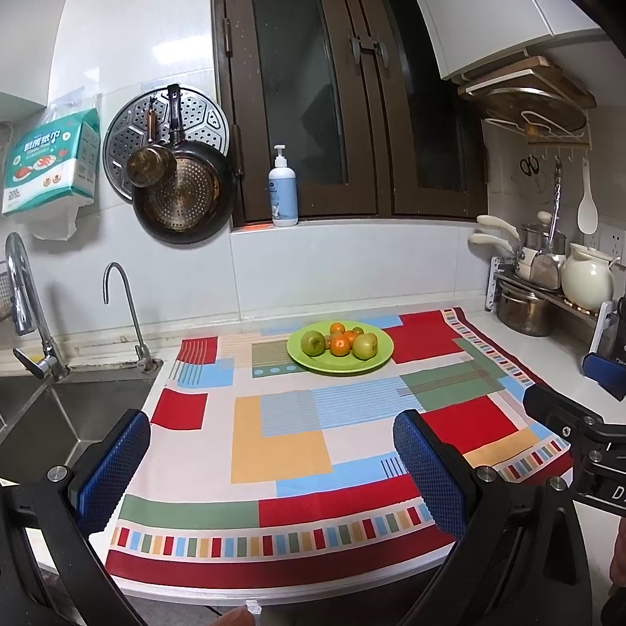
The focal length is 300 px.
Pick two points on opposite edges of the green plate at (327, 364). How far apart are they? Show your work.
Actual size ≈ 21.6 cm
Edge pixels: (287, 344), (392, 350)
Size in pixels = √((392 - 287)² + (350 - 344)²) = 105 px
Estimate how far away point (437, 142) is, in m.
0.610
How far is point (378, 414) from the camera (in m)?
0.416
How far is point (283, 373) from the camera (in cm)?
54.6
